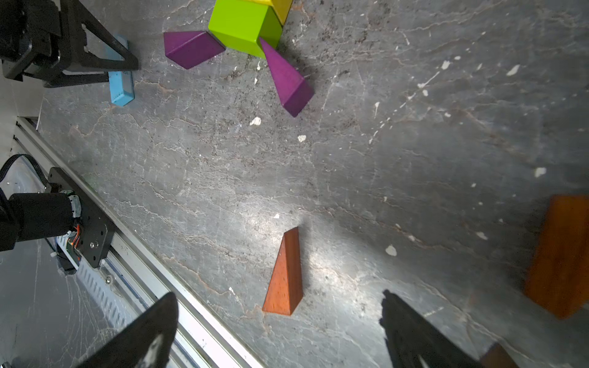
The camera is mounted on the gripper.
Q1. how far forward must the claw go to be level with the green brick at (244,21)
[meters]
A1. ~0.158 meters

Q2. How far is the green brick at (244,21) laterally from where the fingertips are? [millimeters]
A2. 37 millimeters left

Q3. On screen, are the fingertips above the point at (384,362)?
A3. yes

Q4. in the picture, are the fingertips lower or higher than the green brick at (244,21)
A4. lower

